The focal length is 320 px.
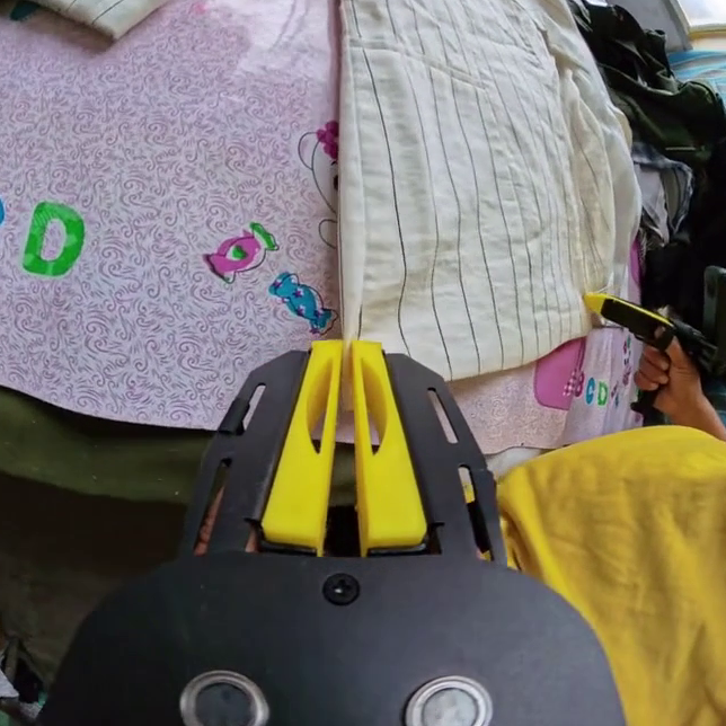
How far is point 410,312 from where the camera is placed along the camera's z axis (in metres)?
0.176

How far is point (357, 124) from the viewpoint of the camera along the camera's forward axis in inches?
5.52

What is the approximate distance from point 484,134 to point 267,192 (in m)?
0.168

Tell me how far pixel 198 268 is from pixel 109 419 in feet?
0.256

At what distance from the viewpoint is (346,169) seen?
14.0 centimetres

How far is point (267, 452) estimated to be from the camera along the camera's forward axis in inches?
2.98

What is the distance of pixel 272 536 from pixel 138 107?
177 millimetres

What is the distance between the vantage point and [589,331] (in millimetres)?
318

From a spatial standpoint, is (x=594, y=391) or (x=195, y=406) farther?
(x=594, y=391)

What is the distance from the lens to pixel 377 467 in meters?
0.077

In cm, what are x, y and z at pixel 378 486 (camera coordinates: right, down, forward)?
(0.4, 2.9, 7.2)

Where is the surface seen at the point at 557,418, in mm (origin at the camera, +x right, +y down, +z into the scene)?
(202, 58, 293)

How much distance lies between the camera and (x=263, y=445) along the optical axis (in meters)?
0.077

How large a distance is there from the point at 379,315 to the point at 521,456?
0.698 feet

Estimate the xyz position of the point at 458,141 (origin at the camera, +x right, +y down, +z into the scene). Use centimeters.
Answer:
(6.7, -14.6, 17.6)

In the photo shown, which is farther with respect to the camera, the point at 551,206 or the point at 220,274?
the point at 551,206

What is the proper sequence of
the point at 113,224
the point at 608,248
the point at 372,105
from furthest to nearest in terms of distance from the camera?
the point at 608,248, the point at 372,105, the point at 113,224

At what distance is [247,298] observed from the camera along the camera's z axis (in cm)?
13.6

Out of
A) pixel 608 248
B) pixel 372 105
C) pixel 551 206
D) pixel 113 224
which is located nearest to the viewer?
pixel 113 224

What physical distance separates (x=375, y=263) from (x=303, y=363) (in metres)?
0.076

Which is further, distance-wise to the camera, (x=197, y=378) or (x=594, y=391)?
(x=594, y=391)

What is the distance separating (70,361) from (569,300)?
0.366m

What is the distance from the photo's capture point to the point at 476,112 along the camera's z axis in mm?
181
